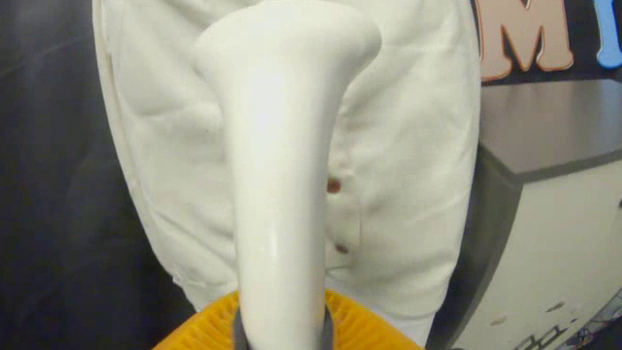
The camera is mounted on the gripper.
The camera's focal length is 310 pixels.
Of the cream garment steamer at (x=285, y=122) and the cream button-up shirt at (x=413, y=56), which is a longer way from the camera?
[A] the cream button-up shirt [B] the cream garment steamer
[A]
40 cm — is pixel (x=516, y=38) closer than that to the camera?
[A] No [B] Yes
[A]
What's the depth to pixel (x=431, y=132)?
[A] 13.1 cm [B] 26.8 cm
[B]
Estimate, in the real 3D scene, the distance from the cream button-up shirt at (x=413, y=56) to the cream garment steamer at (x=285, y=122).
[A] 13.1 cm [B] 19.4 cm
[B]
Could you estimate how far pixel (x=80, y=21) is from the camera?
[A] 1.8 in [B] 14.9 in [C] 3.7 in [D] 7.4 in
[B]
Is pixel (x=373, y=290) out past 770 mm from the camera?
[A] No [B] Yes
[A]
